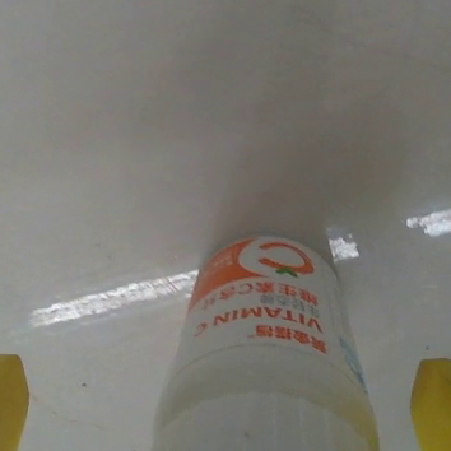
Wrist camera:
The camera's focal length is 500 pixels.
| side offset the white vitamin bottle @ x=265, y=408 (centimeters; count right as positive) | 0.7 |
